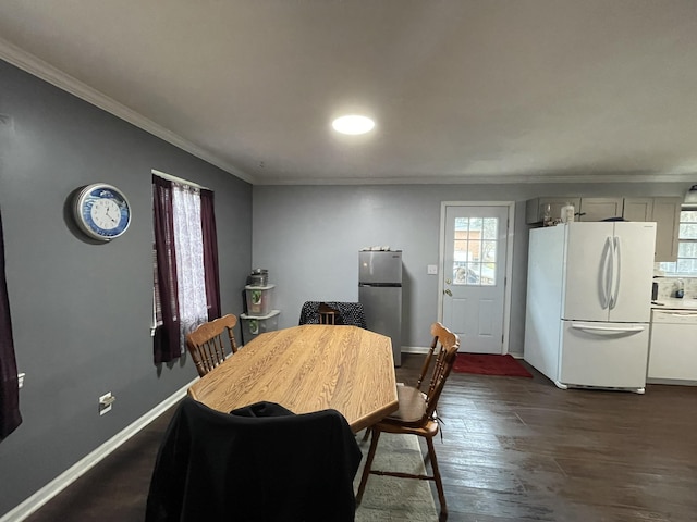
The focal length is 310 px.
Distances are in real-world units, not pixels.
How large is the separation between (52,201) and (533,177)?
4.48 meters

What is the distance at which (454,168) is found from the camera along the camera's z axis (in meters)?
3.47

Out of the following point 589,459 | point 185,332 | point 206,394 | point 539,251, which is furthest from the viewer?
point 539,251

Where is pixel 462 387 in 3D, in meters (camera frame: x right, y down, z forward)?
(1.16, 1.29, 3.14)

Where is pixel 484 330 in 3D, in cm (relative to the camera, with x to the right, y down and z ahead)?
(179, 91, 407)

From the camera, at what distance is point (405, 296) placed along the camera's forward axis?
163 inches

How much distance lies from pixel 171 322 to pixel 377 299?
7.08 feet

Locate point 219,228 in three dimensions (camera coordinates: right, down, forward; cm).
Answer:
(-145, -36, 347)

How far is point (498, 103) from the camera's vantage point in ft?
6.22

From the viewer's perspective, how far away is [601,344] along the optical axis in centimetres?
307

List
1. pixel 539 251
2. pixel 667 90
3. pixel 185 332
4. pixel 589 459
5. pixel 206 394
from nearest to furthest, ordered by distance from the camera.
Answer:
pixel 206 394
pixel 667 90
pixel 589 459
pixel 185 332
pixel 539 251

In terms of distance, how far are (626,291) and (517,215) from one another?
139 centimetres

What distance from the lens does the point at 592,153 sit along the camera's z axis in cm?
285

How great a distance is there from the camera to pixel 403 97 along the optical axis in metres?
1.84

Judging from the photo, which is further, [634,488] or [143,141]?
[143,141]

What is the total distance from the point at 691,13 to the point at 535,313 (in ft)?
10.2

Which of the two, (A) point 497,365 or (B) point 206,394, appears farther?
(A) point 497,365

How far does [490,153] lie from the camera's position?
2.91 m

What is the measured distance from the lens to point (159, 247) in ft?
8.19

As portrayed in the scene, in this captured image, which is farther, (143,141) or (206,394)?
(143,141)

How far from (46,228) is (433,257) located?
12.1ft

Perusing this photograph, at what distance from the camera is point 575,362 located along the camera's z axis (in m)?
3.11

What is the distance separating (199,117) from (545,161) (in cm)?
319
